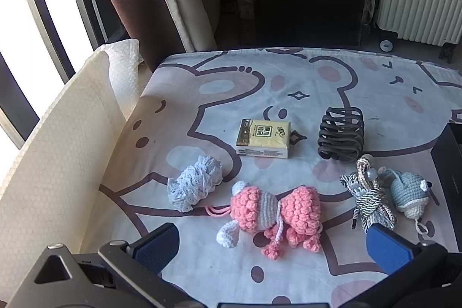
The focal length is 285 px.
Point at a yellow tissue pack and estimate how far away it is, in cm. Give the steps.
Location: (264, 137)
Edges: (237, 137), (289, 140)
Size in the image = √((289 − 237)² + (140 − 137)²) = 52 px
True size ≈ 7.4 cm
Depth = focal length × true size ÷ size in the image = 285 × 7.4 ÷ 52 = 40.6 cm
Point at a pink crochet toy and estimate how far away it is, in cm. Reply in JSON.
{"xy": [273, 217], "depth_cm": 31.7}
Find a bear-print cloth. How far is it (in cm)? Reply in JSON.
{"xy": [205, 262], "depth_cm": 31.7}
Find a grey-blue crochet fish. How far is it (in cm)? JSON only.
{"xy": [410, 190], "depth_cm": 32.5}
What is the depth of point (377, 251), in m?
0.121
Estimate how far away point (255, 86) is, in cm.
51.3
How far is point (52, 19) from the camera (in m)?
0.331
